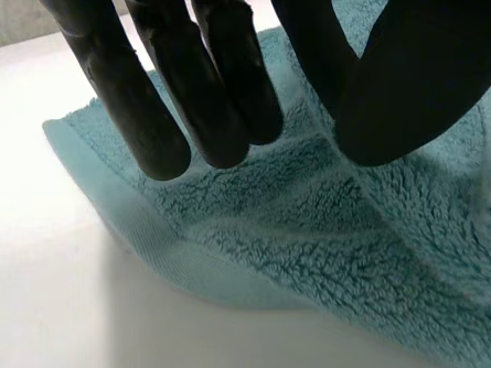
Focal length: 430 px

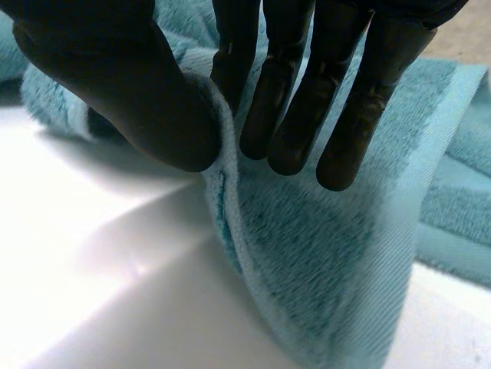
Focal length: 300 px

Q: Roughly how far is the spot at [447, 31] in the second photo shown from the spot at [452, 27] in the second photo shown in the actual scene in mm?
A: 9
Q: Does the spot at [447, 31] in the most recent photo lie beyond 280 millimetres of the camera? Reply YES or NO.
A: YES
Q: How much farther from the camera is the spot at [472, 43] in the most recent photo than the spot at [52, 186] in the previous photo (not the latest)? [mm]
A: 127
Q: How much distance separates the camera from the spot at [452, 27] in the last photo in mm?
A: 505
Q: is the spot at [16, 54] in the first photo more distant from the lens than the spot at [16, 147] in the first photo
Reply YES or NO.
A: YES
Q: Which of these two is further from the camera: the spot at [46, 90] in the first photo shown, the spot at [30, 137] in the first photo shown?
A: spot at [46, 90] in the first photo shown
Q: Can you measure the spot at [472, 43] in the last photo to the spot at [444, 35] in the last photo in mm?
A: 45
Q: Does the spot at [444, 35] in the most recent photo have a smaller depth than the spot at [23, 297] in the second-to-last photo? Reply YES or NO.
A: NO
